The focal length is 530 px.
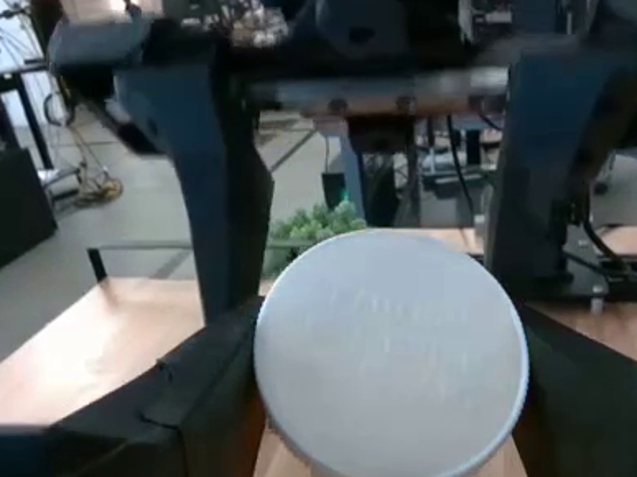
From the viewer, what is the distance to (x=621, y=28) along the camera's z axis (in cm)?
14.0

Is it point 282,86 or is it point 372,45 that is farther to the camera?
point 282,86

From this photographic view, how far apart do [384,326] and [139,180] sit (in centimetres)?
447.7

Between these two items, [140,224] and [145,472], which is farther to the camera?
[140,224]

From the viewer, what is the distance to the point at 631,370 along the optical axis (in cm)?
7.2

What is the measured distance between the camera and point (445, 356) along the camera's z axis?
85mm

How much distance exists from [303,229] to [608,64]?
14.89 inches

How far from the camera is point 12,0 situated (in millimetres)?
3976

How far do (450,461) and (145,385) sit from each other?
1.72 inches

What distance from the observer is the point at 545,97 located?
6.02 inches

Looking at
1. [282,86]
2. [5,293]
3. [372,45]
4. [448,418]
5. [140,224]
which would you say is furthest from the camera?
[140,224]

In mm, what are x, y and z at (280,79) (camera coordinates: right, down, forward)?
(-12, -50, 168)

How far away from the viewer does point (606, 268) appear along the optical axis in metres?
0.558

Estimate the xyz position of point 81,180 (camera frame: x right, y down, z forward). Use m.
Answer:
(-1.756, -0.435, 4.026)

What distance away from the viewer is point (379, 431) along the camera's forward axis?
7.9cm

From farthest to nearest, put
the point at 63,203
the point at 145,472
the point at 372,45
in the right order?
the point at 63,203 → the point at 372,45 → the point at 145,472

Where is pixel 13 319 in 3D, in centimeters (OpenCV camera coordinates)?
(-140.3, 37.6, 251.5)

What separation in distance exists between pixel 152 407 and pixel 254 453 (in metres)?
0.033

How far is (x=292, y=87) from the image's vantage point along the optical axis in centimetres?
16.8

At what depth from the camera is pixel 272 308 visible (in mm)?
91

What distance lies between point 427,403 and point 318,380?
0.017 meters
